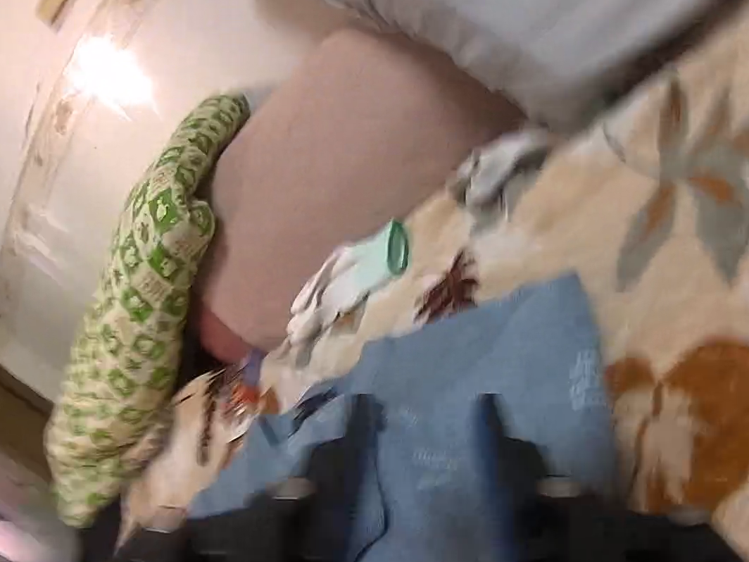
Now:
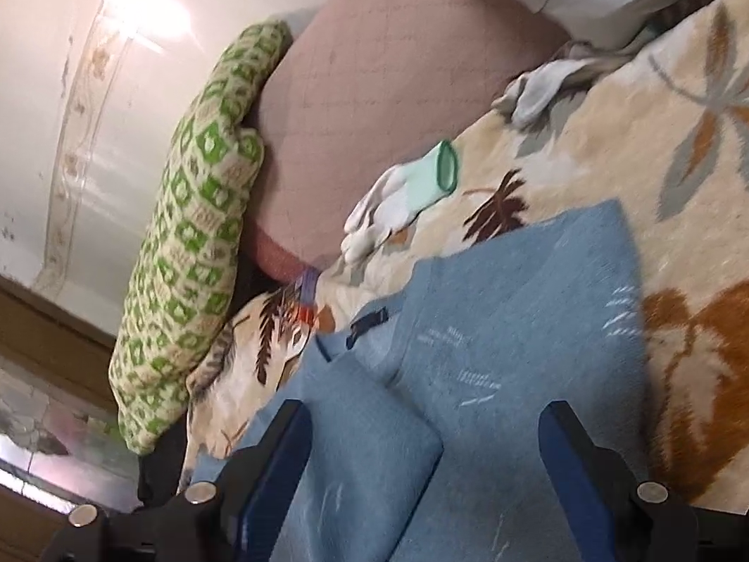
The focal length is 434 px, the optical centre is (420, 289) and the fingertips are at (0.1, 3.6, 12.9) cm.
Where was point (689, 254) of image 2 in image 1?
[651, 319]
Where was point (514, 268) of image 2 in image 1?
[469, 344]
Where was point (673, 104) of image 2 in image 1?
[626, 177]
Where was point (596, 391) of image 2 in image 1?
[563, 459]
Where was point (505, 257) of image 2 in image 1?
[459, 333]
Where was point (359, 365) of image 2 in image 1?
[306, 447]
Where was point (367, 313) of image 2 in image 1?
[314, 394]
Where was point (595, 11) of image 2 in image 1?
[553, 86]
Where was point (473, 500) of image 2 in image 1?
out of view
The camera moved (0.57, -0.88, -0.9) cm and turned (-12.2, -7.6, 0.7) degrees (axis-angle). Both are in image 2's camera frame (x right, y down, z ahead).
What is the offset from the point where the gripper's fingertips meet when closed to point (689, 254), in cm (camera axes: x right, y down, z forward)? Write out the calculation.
Match in image 1: (651, 319)
Lens distortion: too large to triangulate
Depth by eye ≈ 18.7 cm
Right of the camera ≈ 13.5 cm
Down from the camera ≈ -1.7 cm
Offset = (right, down, depth) − fingertips = (13.5, -1.7, 18.7) − (0.1, 3.6, 12.9) = (13.4, -5.3, 5.8) cm
Between the fingers? no
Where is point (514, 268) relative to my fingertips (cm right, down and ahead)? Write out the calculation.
Match in image 1: (469, 344)
Lens distortion: too large to triangulate
Depth by eye ≈ 26.7 cm
Right of the camera = (x − centre x) × depth ÷ focal length = (514 − 420) × 26.7 ÷ 434 = 5.8 cm
Down from the camera = (y − centre y) × depth ÷ focal length = (268 − 289) × 26.7 ÷ 434 = -1.3 cm
Offset = (right, down, depth) − fingertips = (5.8, -1.3, 26.7) − (0.1, 3.6, 12.9) = (5.7, -4.9, 13.8) cm
Between the fingers? no
